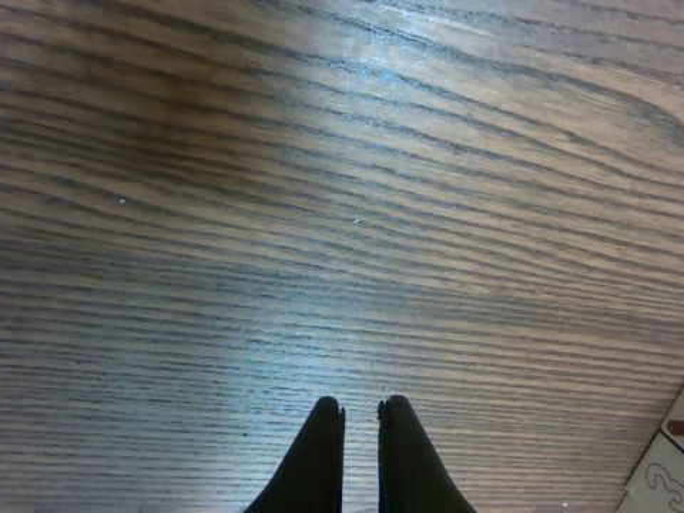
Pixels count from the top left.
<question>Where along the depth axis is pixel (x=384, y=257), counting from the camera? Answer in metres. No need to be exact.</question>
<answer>Pixel (x=384, y=257) lies at roughly 0.14 metres from the camera.</answer>
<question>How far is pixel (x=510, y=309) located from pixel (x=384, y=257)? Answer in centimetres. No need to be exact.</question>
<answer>Pixel (x=510, y=309) and pixel (x=384, y=257) are 5 centimetres apart.</answer>
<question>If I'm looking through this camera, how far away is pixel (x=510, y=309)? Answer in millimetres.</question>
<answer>From the lens, pixel (x=510, y=309) is about 149 millimetres away.</answer>
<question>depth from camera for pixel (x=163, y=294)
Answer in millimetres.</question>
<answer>Pixel (x=163, y=294) appears at a camera distance of 130 millimetres.</answer>
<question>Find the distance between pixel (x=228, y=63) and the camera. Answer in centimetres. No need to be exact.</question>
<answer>Along the camera's viewing axis, pixel (x=228, y=63) is 11 centimetres out.</answer>
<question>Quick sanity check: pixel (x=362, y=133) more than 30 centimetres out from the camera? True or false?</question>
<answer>False.</answer>
